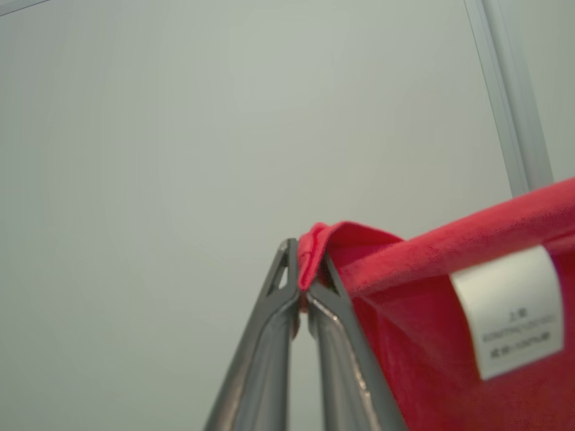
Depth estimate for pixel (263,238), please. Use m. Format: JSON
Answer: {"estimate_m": 0.401}
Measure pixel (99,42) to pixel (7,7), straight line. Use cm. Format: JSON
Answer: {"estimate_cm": 14.6}
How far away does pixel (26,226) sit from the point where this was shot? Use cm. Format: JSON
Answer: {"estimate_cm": 41.7}
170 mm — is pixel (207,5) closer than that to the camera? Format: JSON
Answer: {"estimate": false}
